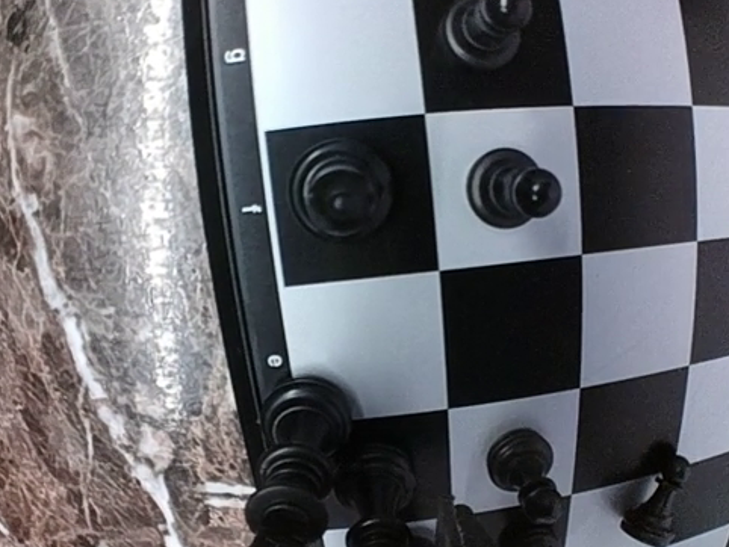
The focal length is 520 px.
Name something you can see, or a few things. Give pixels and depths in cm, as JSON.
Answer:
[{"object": "board", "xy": [505, 310], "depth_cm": 10.7}]

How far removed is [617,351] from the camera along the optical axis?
0.359 feet

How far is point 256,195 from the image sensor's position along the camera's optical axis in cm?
10.0

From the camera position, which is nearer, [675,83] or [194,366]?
[675,83]

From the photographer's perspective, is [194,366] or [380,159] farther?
[194,366]

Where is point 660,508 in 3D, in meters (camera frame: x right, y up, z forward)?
(0.077, -0.062, 0.111)

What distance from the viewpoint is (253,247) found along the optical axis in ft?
0.336

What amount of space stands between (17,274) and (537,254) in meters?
0.131

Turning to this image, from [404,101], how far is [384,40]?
0.013 metres

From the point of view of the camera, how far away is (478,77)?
96mm

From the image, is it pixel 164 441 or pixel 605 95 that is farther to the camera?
pixel 164 441

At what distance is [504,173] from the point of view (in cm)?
9.1

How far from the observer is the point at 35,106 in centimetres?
11.0

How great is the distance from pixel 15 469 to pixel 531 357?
157mm

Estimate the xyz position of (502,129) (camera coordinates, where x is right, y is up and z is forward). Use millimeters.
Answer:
(28, 29, 98)

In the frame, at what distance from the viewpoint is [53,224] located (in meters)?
0.117

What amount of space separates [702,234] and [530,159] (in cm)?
5.0

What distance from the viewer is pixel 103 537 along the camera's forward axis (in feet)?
0.454
